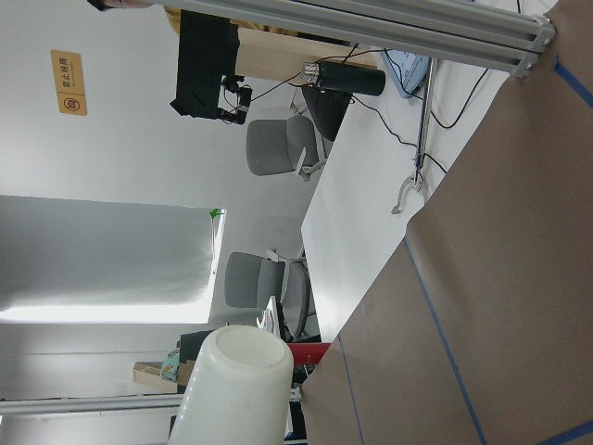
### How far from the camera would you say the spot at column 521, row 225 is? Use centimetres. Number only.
55.0

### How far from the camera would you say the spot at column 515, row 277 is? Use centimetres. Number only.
55.6

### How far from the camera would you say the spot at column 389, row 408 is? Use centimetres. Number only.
84.6

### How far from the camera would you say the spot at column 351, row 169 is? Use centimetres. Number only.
135.0

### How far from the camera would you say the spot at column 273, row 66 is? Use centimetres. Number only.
117.5

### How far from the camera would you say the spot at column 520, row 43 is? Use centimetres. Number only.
51.0

